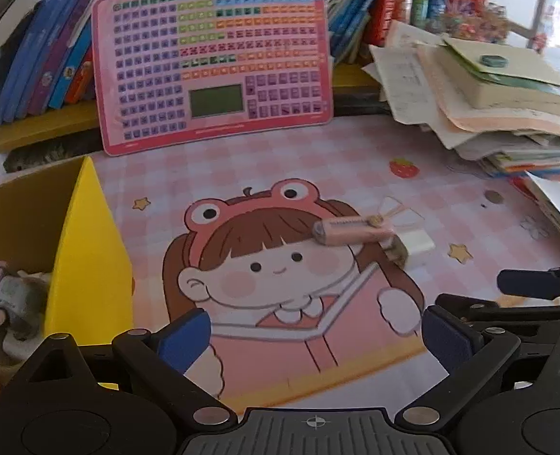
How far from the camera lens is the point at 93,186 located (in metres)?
0.224

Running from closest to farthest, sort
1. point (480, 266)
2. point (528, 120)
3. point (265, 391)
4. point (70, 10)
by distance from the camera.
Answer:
point (265, 391) → point (480, 266) → point (528, 120) → point (70, 10)

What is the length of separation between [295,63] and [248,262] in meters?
0.283

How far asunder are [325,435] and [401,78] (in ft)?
1.518

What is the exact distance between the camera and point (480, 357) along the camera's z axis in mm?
75

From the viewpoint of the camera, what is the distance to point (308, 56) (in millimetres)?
441

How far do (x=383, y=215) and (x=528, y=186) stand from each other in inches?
8.42

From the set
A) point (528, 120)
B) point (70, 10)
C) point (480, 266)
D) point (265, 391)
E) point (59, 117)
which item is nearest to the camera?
point (265, 391)

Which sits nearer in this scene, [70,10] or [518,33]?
[70,10]

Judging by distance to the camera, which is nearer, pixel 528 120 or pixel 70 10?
pixel 528 120

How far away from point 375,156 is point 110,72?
0.353 m

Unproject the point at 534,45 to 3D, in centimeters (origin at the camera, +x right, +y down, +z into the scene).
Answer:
(45.0, -33.5, 46.6)

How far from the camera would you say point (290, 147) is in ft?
1.438

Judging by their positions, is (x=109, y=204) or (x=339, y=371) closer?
(x=339, y=371)

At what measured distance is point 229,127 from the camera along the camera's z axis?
45.1cm

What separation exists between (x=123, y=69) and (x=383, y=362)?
1.414ft

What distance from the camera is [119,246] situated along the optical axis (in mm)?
271

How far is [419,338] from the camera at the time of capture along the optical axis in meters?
0.251

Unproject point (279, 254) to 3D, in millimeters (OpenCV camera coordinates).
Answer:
(-1, 23, 315)

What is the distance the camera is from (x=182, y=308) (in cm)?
27.4

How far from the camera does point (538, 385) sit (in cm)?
5.7

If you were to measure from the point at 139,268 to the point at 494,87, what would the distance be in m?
0.424

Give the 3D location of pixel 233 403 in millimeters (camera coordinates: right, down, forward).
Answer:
(-34, 117, 220)
